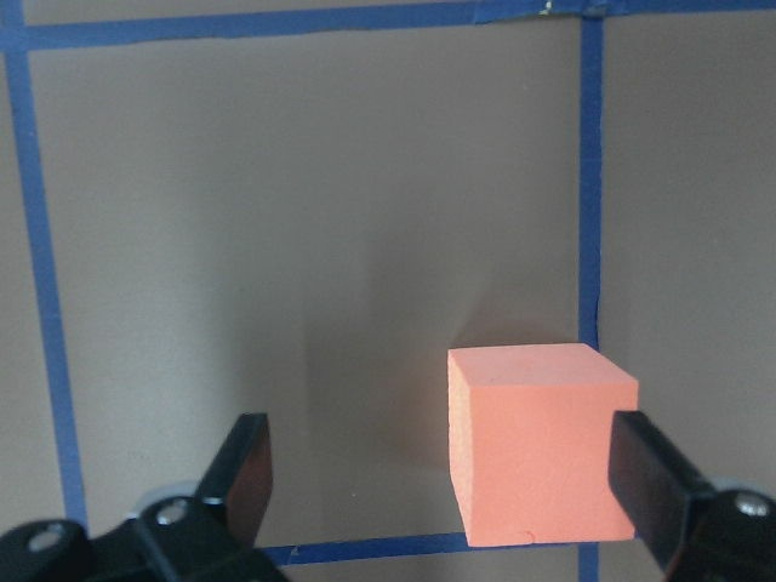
Would you say the orange block seen at [531, 406] is left or right of the gripper? I'm going with right.
How much more must the gripper move forward for its fingers to be level with the orange block seen at [531, 406] (centimeters)? Round it. The orange block seen at [531, 406] is 4 centimetres ahead.
